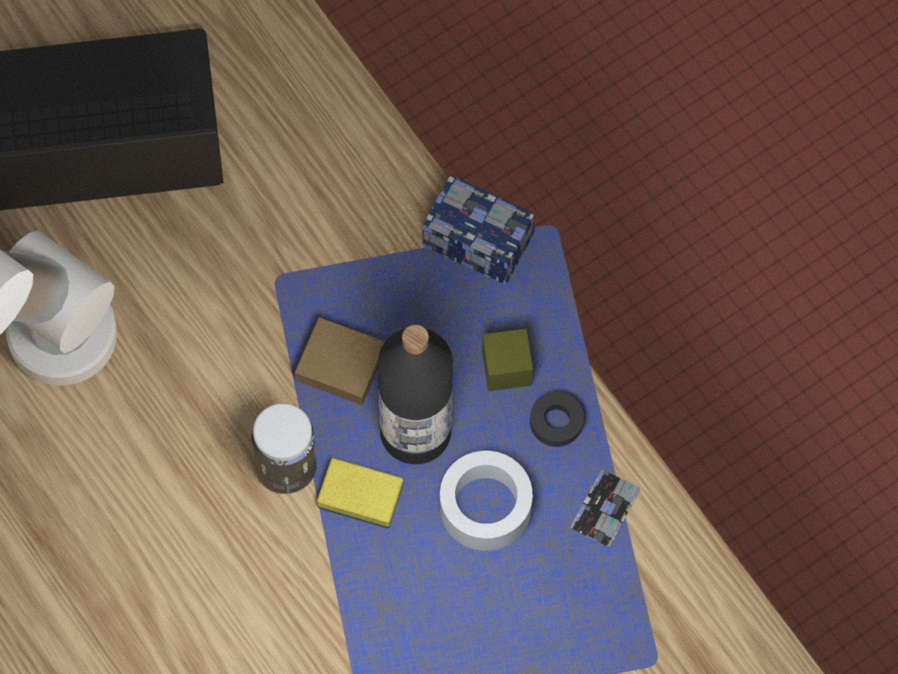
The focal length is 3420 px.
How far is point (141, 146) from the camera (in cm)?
415.9
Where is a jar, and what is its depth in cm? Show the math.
Position in the image: (283, 448)
Opposite edges: (253, 451), (314, 446)
Size in the image = sqrt((314 - 253)^2 + (451 - 446)^2) = 61 px
True size ≈ 7.3 cm
Depth = focal length * true size / size in the image = 3420 * 7.3 / 61 = 409.3 cm
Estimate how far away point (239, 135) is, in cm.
437.2
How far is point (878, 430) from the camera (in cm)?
489.4
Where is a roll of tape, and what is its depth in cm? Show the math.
Position in the image: (557, 433)
Opposite edges: (556, 392), (556, 446)
Size in the image = 446 - 392 = 54 px
True size ≈ 7.0 cm
Depth = focal length * true size / size in the image = 3420 * 7.0 / 54 = 443.3 cm
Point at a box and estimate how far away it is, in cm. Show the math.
Position in the image: (339, 361)
Opposite edges: (328, 392), (351, 329)
Size in the image = sqrt((351 - 328)^2 + (392 - 329)^2) = 67 px
True size ≈ 8.5 cm
Depth = focal length * true size / size in the image = 3420 * 8.5 / 67 = 433.9 cm
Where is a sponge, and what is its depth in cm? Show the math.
Position in the image: (360, 493)
Opposite edges: (323, 482), (397, 504)
Size in the image = sqrt((397 - 323)^2 + (504 - 482)^2) = 77 px
True size ≈ 9.4 cm
Depth = focal length * true size / size in the image = 3420 * 9.4 / 77 = 417.5 cm
